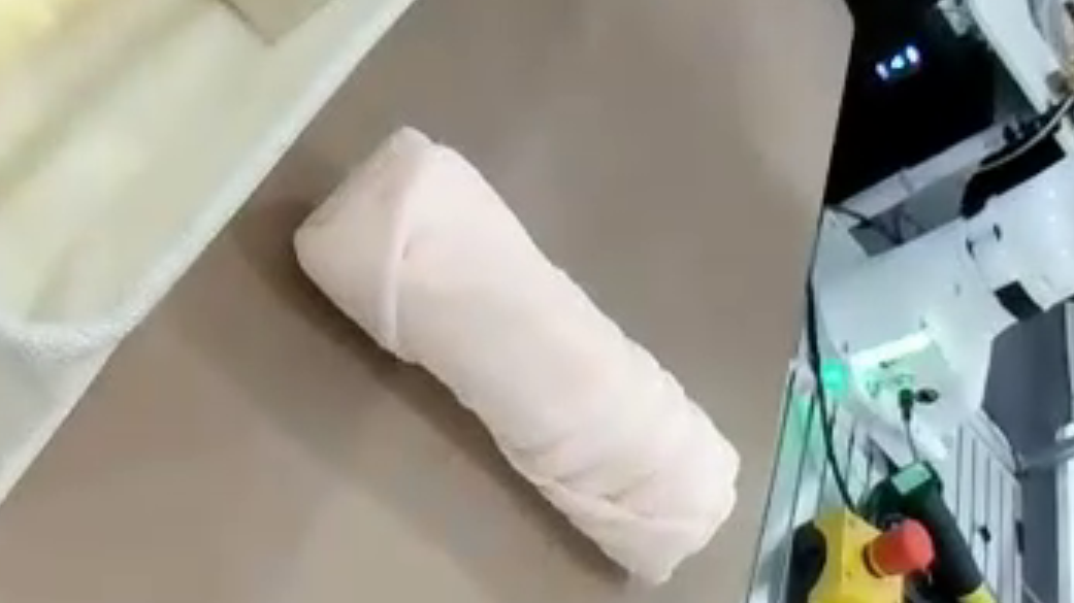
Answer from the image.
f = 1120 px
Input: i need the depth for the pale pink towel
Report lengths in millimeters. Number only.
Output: 395
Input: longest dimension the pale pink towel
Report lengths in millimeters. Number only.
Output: 204
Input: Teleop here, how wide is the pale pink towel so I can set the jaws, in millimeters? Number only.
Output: 61
